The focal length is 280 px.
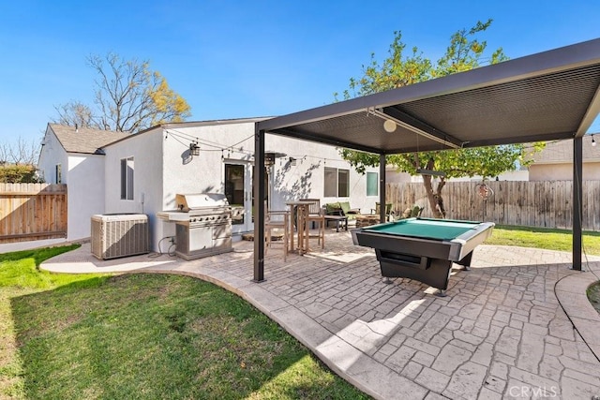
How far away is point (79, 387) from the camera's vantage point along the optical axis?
2482 millimetres

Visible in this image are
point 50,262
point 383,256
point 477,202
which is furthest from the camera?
point 477,202

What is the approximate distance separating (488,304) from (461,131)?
347 centimetres

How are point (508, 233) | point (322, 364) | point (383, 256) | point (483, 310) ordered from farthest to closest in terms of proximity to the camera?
point (508, 233) → point (383, 256) → point (483, 310) → point (322, 364)

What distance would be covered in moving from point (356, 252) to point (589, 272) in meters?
4.49

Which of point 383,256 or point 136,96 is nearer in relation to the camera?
point 383,256

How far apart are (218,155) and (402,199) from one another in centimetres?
1057

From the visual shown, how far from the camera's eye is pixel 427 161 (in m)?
8.64

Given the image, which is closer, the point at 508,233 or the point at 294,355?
the point at 294,355

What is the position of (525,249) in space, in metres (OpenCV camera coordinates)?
(5.97, 1.32, 7.32)

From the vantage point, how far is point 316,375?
2.54m

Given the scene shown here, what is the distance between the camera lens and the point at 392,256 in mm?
4508

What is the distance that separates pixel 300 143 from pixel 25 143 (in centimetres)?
2256

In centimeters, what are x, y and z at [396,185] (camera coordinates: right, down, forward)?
(525, -77, 1509)

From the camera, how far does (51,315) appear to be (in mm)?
3930

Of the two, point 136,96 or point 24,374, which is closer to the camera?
point 24,374

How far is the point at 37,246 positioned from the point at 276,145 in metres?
8.43

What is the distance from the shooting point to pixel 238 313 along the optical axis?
3.76 m

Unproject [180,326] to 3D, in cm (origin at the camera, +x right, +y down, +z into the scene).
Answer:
(-151, 160, 350)

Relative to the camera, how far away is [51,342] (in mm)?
3262

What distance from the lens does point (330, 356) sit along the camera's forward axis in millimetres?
2688

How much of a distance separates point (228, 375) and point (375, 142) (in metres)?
5.84

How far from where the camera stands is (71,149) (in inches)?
380
